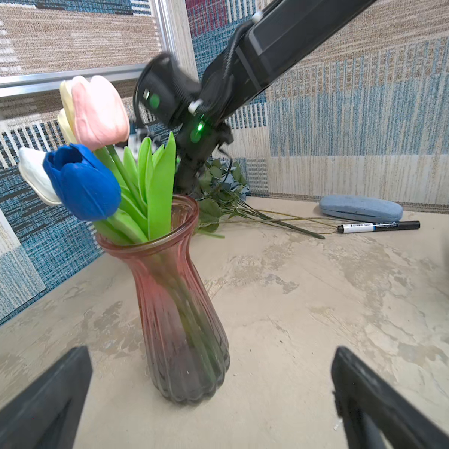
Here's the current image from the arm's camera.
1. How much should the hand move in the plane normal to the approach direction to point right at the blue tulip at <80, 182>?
left: 6.7 centimeters / up: 4.2 centimeters
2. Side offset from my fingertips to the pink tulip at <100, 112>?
left: 7.0 centimeters
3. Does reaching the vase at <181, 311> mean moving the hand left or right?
left
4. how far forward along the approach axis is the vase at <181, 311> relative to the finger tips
12.7 centimeters
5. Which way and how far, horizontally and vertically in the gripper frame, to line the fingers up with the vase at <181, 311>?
left: 2.5 centimeters / down: 10.6 centimeters
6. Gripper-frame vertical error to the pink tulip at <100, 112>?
up: 7.0 centimeters
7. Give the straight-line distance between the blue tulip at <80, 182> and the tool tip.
10.4 centimeters
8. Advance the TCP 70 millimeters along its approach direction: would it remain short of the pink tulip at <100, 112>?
yes
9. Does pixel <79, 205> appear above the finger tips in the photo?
yes
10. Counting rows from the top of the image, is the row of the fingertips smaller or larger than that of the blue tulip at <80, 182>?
larger
